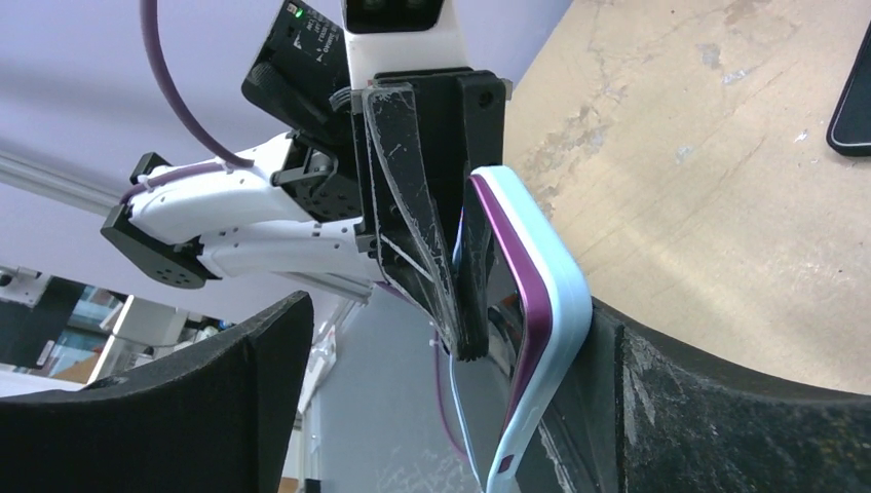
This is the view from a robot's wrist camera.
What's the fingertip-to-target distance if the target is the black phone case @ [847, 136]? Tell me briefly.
The fingertips are 28.0 cm from the black phone case.

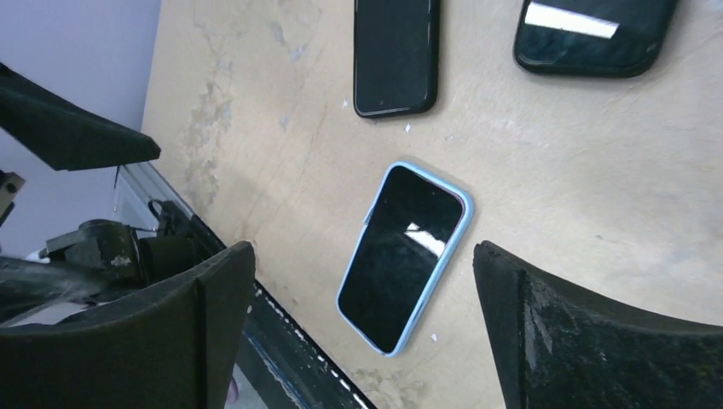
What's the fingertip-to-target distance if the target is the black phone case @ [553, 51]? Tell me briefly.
The fingertips are 16.5 cm from the black phone case @ [553, 51].

